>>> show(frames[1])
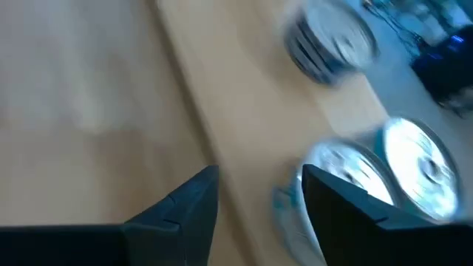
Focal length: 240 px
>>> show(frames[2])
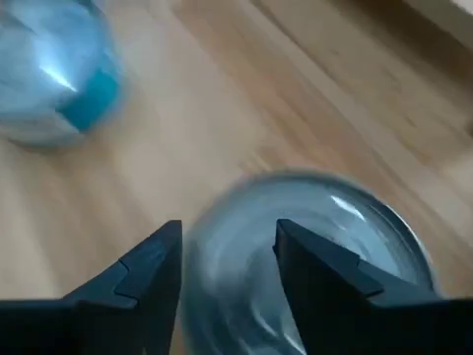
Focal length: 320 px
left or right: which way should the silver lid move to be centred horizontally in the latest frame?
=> right
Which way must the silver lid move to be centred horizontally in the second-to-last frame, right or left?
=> left
